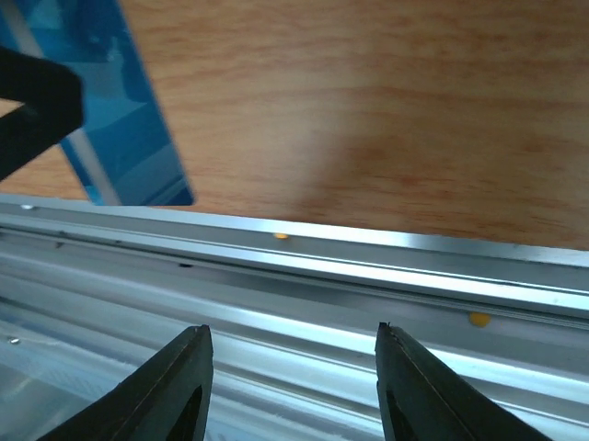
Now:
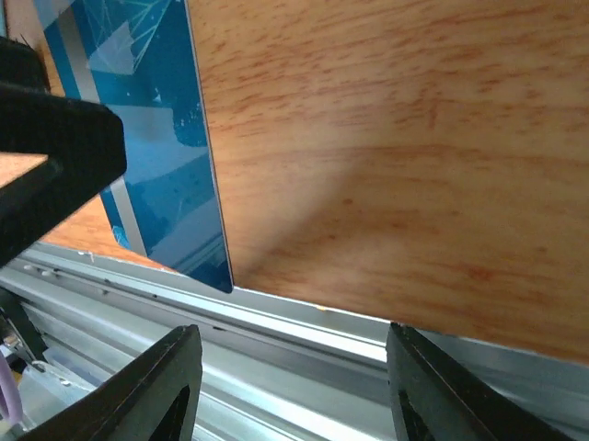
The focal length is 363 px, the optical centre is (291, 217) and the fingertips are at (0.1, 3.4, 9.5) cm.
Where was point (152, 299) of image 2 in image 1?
[115, 246]
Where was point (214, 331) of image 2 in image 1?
[183, 268]
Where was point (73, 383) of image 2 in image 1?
[24, 339]
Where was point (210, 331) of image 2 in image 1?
[178, 268]
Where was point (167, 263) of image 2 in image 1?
[135, 202]
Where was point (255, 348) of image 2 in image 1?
[227, 277]
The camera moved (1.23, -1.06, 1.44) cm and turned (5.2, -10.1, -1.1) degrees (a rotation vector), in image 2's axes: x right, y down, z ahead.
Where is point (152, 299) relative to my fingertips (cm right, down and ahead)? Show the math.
In image 1: (115, 246)
Lens distortion: small
With the camera's turn undone = (115, 246) rotated by (-5.2, 10.1, 1.1) degrees = (186, 274)
Shift in x = 186 - 152 = 34 px
Pixels from centre = 186 - 291 = -105 px
Depth = (focal length * move right - pixels from centre * move ahead) / shift = (363 * 1.23 - (-105) * 1.44) / 34 = (446.49 - (-151.2)) / 34 = 597.69 / 34 = 17.6 cm
Right of the camera = (x - centre x) * depth / focal length = (152 - 291) * 17.6 / 363 = -6.7 cm
Down from the camera = (y - centre y) * depth / focal length = (299 - 217) * 17.6 / 363 = 4.0 cm
From the fingertips = (right, down, depth) - fingertips = (-6.7, 4.0, 17.6) - (0.1, 3.4, 9.5) = (-6.8, 0.6, 8.1) cm
Between the fingers? no
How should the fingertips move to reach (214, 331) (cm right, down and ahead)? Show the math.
In image 1: (183, 268)
Lens distortion: small
With the camera's turn undone = (183, 268) rotated by (-5.2, 10.1, 1.1) degrees = (247, 298)
Shift in x = 247 - 214 = 33 px
Pixels from centre = 247 - 291 = -44 px
Depth = (focal length * move right - pixels from centre * move ahead) / shift = (363 * 1.23 - (-44) * 1.44) / 33 = (446.49 - (-63.36)) / 33 = 509.85 / 33 = 15.5 cm
Right of the camera = (x - centre x) * depth / focal length = (214 - 291) * 15.5 / 363 = -3.3 cm
Down from the camera = (y - centre y) * depth / focal length = (331 - 217) * 15.5 / 363 = 4.9 cm
From the fingertips = (right, down, depth) - fingertips = (-3.3, 4.9, 15.5) - (0.1, 3.4, 9.5) = (-3.4, 1.5, 6.0) cm
Between the fingers? no
